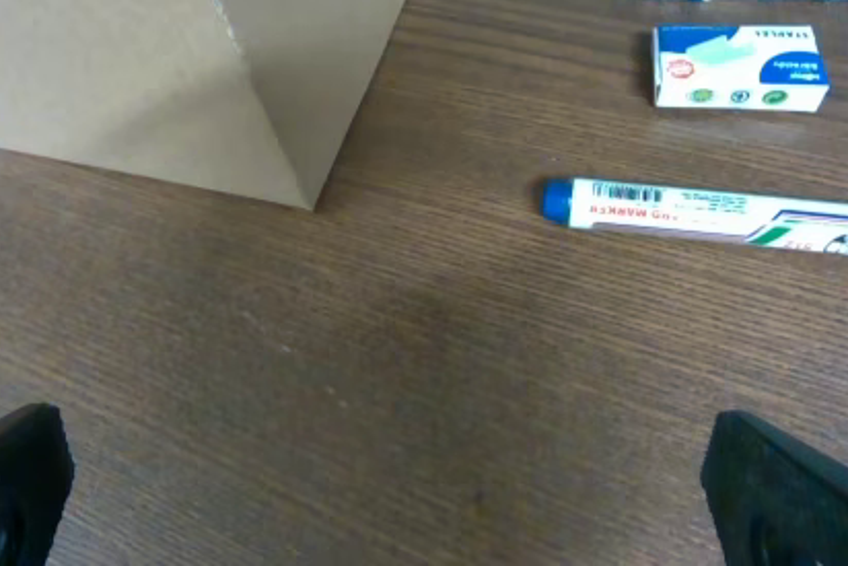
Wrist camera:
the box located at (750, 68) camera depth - 8.8 in.
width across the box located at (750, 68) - 1.1 in.
